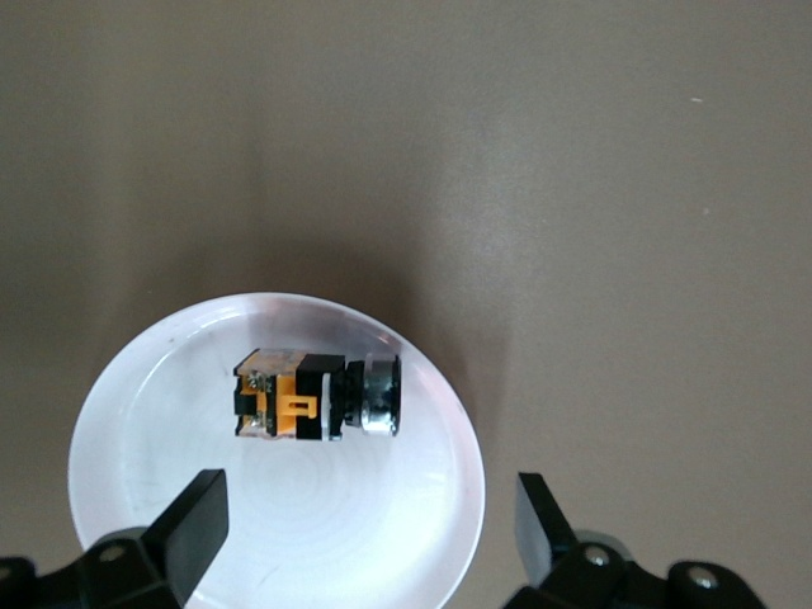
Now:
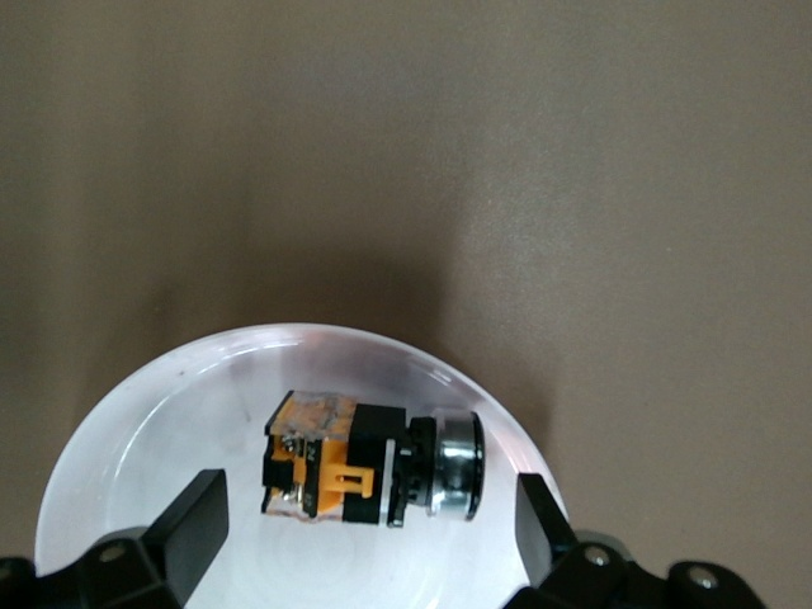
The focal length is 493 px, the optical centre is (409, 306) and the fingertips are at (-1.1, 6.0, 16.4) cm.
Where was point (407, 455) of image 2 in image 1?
[340, 384]
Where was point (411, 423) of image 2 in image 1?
[348, 366]
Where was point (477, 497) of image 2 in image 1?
[397, 416]
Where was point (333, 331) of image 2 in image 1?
[286, 298]
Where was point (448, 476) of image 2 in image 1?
[373, 399]
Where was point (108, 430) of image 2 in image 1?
[119, 384]
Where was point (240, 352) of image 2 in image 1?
[216, 320]
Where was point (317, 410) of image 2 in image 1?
[276, 359]
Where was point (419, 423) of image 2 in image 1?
[353, 365]
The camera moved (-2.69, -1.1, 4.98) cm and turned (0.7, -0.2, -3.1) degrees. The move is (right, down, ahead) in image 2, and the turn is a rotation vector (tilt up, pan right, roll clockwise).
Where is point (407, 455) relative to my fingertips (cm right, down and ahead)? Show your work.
Same point in image 1: (340, 384)
Lens distortion: small
Corrected for the turn = (340, 384) rotated by (-0.7, 0.2, 3.1) degrees = (337, 386)
Parallax in x = 337 - 407 = -70 px
Pixels from centre = 337 - 409 = -72 px
Depth = (focal length * move right - pixels from centre * move ahead) / parallax = (493 * (-2.69) - (-72) * 4.98) / (-70) = (-1326.17 - (-358.56)) / (-70) = -967.61 / (-70) = 13.8 cm
Right of the camera = (x - centre x) * depth / focal length = (407 - 409) * 13.8 / 493 = -0.1 cm
Down from the camera = (y - centre y) * depth / focal length = (455 - 306) * 13.8 / 493 = 4.2 cm
From the fingertips = (right, down, depth) - fingertips = (-0.1, 4.2, 13.8) - (-1.1, 6.0, 16.4) = (1.0, -1.8, -2.6) cm
Between the fingers? no
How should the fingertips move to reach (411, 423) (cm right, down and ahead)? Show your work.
Same point in image 1: (348, 366)
Lens distortion: small
Corrected for the turn = (348, 366) rotated by (-0.7, 0.2, 3.1) degrees = (346, 369)
Parallax in x = 346 - 411 = -65 px
Pixels from centre = 346 - 409 = -63 px
Depth = (focal length * move right - pixels from centre * move ahead) / parallax = (493 * (-2.69) - (-63) * 4.98) / (-65) = (-1326.17 - (-313.74)) / (-65) = -1012.43 / (-65) = 15.6 cm
Right of the camera = (x - centre x) * depth / focal length = (411 - 409) * 15.6 / 493 = 0.1 cm
Down from the camera = (y - centre y) * depth / focal length = (423 - 306) * 15.6 / 493 = 3.7 cm
From the fingertips = (right, down, depth) - fingertips = (0.1, 3.7, 15.6) - (-1.1, 6.0, 16.4) = (1.2, -2.3, -0.8) cm
Between the fingers? no
